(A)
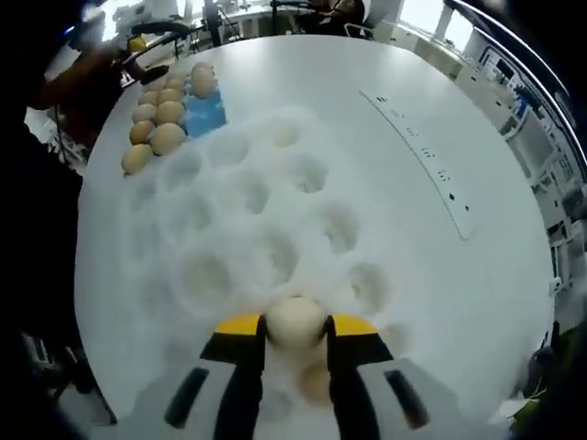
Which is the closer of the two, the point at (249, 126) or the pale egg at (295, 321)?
The pale egg at (295, 321).

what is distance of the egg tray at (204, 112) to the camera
20 centimetres.

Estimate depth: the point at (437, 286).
16 centimetres.

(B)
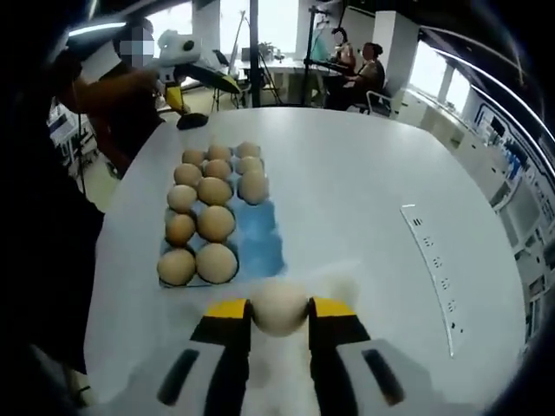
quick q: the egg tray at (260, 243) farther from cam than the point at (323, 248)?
No.

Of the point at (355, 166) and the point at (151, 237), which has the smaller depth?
The point at (151, 237).

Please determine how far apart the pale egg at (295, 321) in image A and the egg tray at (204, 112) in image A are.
25 centimetres.

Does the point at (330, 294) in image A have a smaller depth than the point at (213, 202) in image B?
Yes.

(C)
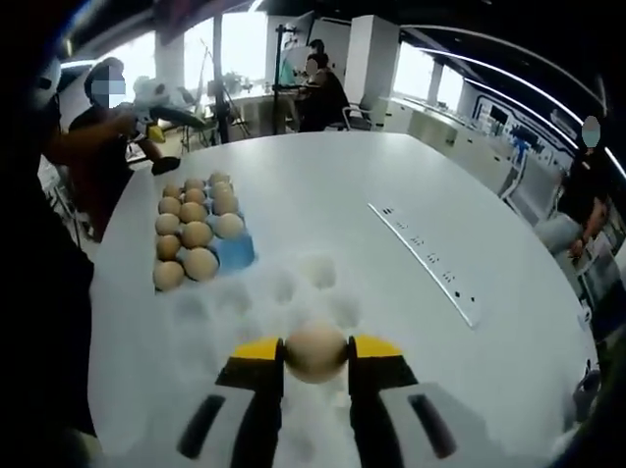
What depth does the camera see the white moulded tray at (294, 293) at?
21 centimetres.

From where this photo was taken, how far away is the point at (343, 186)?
43 centimetres.

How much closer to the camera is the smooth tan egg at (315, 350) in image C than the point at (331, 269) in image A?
4 centimetres.

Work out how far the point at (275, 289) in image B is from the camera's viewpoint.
10 centimetres.

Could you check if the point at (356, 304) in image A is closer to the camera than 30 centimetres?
Yes.

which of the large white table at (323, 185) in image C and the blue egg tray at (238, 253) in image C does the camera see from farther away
The large white table.

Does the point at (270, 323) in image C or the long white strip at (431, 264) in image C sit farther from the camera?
The long white strip at (431, 264) in image C.

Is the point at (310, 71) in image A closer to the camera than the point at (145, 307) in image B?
No.

